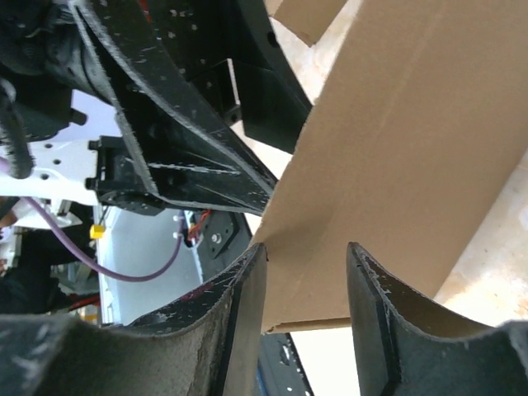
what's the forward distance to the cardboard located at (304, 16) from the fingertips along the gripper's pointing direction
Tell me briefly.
28.7 cm in the pointing direction.

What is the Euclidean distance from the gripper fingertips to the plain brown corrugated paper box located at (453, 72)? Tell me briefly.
9.7 cm, roughly.

